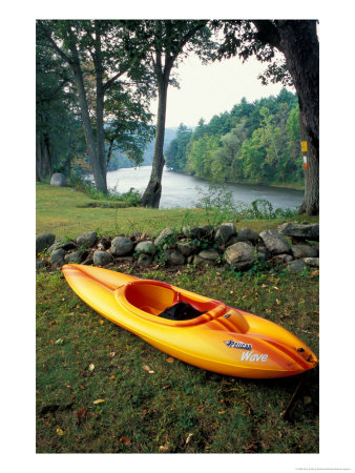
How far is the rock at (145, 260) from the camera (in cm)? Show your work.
Opposite edges: (136, 260), (152, 260)
Actual span ≈ 21.6 cm
Apparent span = 152 - 136 = 16 px
Focal length ≈ 280 px
Depth = focal length * actual span / apparent span = 280 * 21.6 / 16 = 378.0 cm
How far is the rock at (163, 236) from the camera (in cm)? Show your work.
Opposite edges: (154, 244), (172, 228)
Actual span ≈ 32.7 cm
Apparent span = sqrt((172 - 154)^2 + (244 - 228)^2) = 24 px
Depth = focal length * actual span / apparent span = 280 * 32.7 / 24 = 381.5 cm
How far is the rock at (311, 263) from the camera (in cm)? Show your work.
Opposite edges: (303, 261), (319, 261)
Actual span ≈ 19.5 cm
Apparent span = 319 - 303 = 16 px
Depth = focal length * actual span / apparent span = 280 * 19.5 / 16 = 341.2 cm
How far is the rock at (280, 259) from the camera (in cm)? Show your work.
Opposite edges: (270, 259), (293, 259)
Actual span ≈ 29.8 cm
Apparent span = 293 - 270 = 23 px
Depth = focal length * actual span / apparent span = 280 * 29.8 / 23 = 362.8 cm
